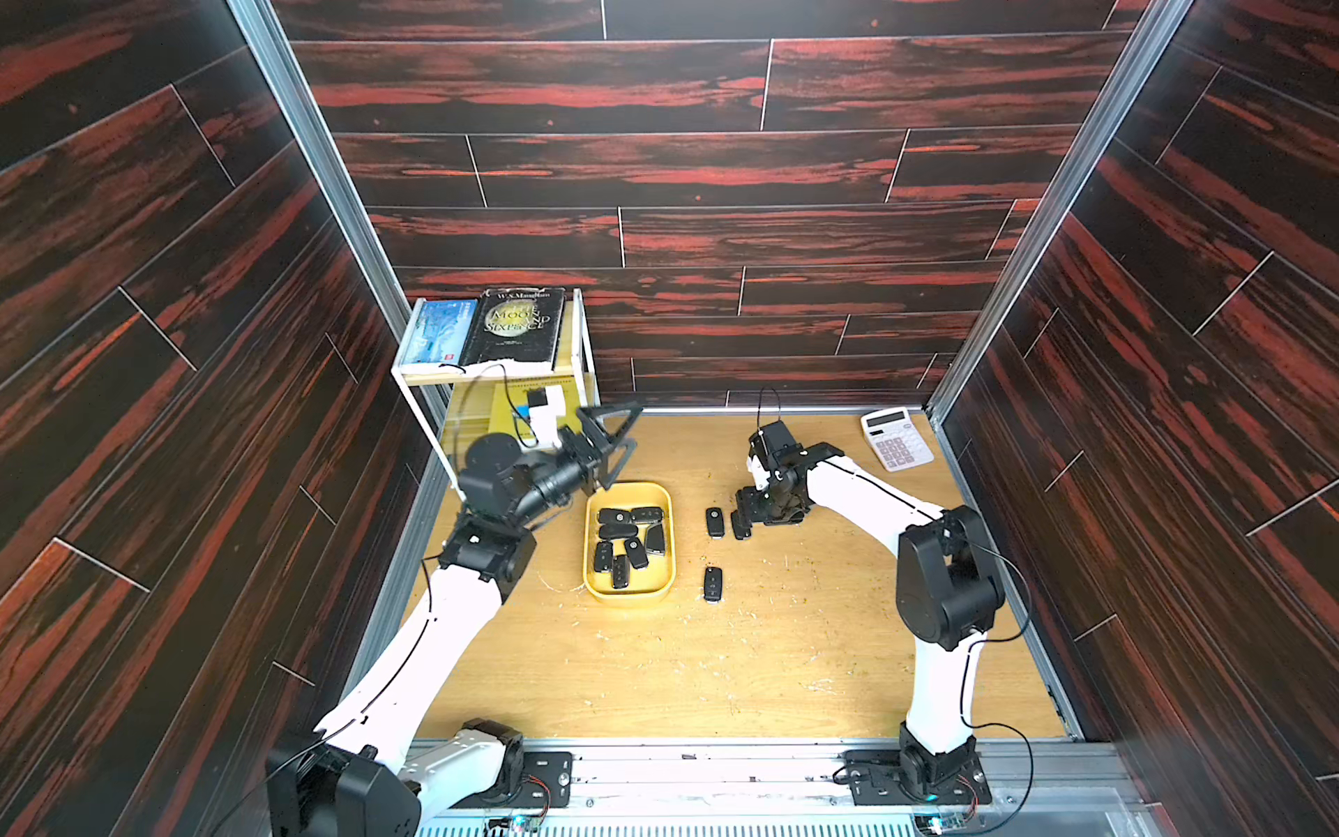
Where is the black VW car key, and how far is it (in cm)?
(637, 559), 97.5 cm
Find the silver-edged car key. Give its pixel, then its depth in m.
(620, 568), 0.954 m
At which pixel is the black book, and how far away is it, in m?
(509, 325), 0.879 m
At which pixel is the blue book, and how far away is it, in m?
(441, 334), 0.871 m
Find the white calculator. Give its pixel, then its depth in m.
(895, 434), 1.155 m
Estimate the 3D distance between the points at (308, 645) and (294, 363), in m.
0.434
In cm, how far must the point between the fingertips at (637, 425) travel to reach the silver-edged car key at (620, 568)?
37.9
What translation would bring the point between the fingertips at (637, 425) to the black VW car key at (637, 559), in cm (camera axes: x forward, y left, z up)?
30.5, 1.8, -23.1
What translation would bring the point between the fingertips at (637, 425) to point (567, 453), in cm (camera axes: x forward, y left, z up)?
-5.6, 8.1, -3.8
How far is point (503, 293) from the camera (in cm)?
93.8
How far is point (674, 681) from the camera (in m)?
0.848
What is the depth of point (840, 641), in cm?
88.6
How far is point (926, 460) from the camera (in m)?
1.132
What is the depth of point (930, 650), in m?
0.563
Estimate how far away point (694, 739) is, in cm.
80.0
